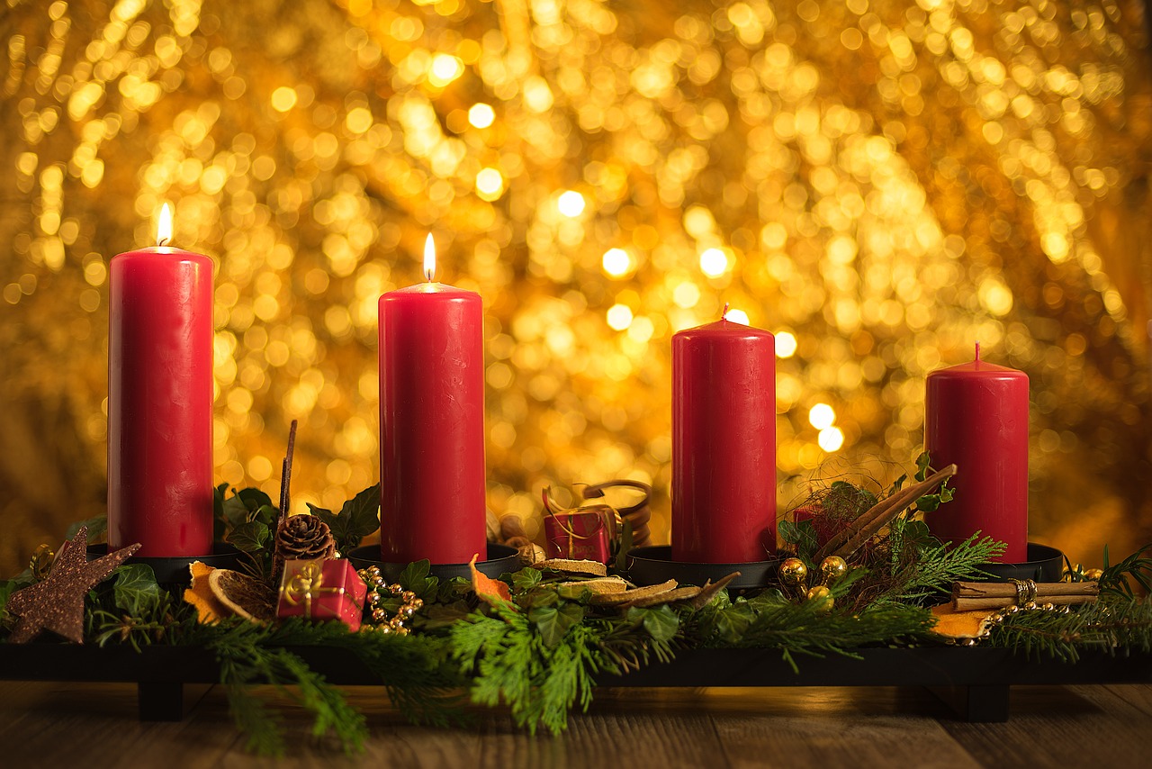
Distance, the red pillar candle at x=160, y=400 to the black metal candle holder at x=443, y=571? In centimeters, please. Round it. Number only.
21

Is the red gift box at x=323, y=592 nearer the camera than the point at x=1141, y=158, or is it the reverse?
red gift box at x=323, y=592

Given 230 cm, is the point at x=2, y=42 nearer the camera than that? (yes/no)
Yes

From where this photo was taken, how far away is the black metal candle holder at x=443, y=571? In centimeters, please. Round it. Number only.
94

